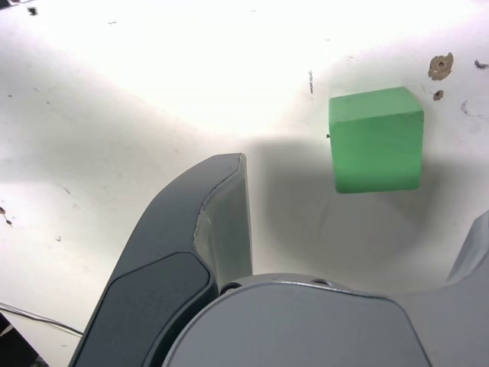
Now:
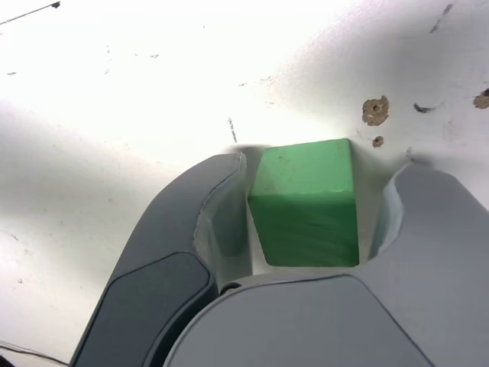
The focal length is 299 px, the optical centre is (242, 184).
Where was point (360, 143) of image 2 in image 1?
[422, 96]
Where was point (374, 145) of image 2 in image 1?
[434, 98]
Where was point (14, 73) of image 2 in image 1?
[115, 23]
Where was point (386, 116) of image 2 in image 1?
[450, 72]
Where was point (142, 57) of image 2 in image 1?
[242, 11]
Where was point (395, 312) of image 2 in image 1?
on the gripper
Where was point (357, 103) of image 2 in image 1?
[425, 59]
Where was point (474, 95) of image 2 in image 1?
out of view
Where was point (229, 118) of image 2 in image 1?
[310, 71]
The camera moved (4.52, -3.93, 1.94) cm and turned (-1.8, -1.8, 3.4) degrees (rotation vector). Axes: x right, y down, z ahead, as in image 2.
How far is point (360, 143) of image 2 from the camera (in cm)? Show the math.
Match in image 1: (422, 96)
Lens distortion: small
Corrected for the turn = (422, 96) rotated by (1.8, 1.8, -3.4) degrees = (431, 73)
Shift in x = 431 − 360 = 71 px
Pixels from centre = 431 − 242 = 189 px
Depth = (focal length × move right − pixels from centre × move ahead) ÷ shift = (299 × 4.52 − 189 × 1.94) ÷ 71 = (1351.48 − 366.66) ÷ 71 = 984.82 ÷ 71 = 13.9 cm
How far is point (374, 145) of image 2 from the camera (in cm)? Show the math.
Match in image 1: (434, 98)
Lens distortion: small
Corrected for the turn = (434, 98) rotated by (1.8, 1.8, -3.4) degrees = (444, 74)
Shift in y = 74 − 145 = -71 px
Pixels from centre = 74 − 184 = -110 px
Depth = (focal length × move down − pixels from centre × move ahead) ÷ shift = (299 × (-3.93) − (-110) × 1.94) ÷ (-71) = (-1175.07 − (-213.4)) ÷ (-71) = -961.67 ÷ (-71) = 13.5 cm
